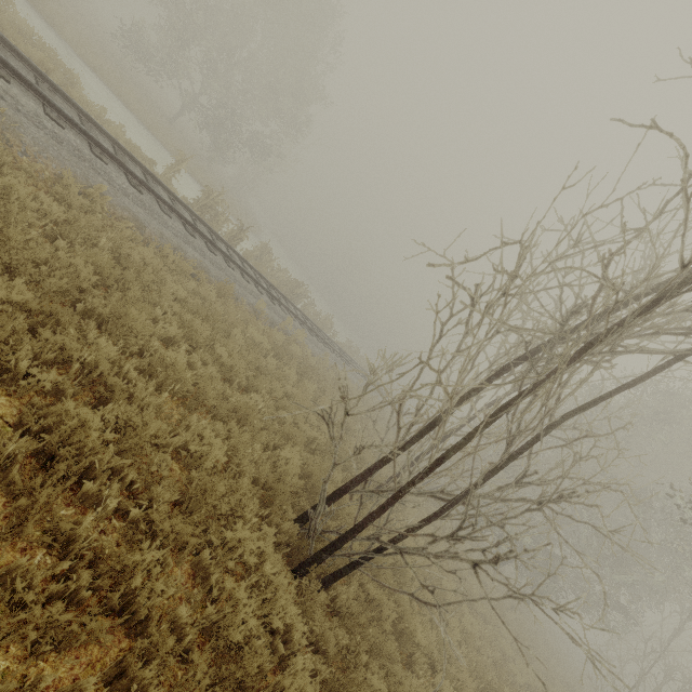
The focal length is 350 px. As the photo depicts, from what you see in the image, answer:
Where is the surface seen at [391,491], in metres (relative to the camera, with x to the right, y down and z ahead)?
(0.78, 2.45, 5.84)

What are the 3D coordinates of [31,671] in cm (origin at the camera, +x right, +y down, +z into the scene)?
(-222, 230, 244)

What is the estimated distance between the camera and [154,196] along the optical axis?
32.3ft

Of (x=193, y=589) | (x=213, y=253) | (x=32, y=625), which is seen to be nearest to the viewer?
(x=32, y=625)

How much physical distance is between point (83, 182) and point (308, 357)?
9018mm

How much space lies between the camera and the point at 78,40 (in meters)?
18.3

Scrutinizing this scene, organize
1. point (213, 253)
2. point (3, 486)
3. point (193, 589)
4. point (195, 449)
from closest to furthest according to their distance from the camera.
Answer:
1. point (3, 486)
2. point (193, 589)
3. point (195, 449)
4. point (213, 253)

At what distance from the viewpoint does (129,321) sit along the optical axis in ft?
16.7

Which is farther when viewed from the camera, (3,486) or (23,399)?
(23,399)

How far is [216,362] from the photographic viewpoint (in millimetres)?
7574

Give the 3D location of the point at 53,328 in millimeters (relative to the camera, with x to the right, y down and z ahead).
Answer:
(-3566, -218, 4219)

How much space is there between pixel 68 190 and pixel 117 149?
4.49m

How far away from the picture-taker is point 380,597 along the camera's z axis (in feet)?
20.5

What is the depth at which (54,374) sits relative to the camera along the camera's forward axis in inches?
143

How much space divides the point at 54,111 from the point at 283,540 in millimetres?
9981

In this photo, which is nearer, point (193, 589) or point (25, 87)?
point (193, 589)

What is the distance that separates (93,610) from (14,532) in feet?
2.94

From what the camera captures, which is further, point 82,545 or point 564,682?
point 564,682

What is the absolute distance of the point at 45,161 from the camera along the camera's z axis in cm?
652

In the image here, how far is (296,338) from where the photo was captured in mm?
15781

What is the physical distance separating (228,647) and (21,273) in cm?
511

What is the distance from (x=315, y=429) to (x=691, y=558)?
19.9m

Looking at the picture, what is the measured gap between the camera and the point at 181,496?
444cm
